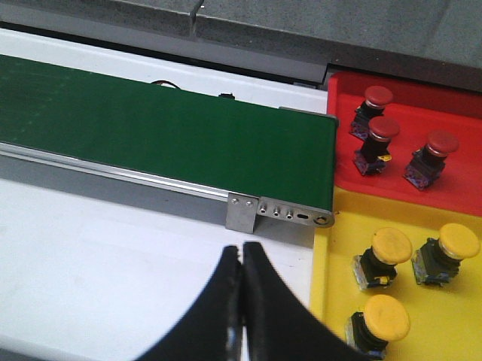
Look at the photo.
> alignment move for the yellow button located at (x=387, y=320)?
right: 0.118 m and down: 0.151 m
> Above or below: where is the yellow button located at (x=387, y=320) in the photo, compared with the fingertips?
below
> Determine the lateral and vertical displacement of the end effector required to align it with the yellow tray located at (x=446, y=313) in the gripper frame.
right: 0.212 m and down: 0.206 m
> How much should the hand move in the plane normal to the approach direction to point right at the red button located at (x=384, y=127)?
right: 0.175 m and down: 0.039 m
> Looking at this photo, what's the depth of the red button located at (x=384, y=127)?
approx. 0.461 m
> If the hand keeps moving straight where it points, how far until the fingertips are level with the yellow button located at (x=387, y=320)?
approx. 0.148 m
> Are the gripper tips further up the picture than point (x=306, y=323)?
yes
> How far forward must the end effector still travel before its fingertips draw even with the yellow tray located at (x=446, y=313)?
approx. 0.218 m
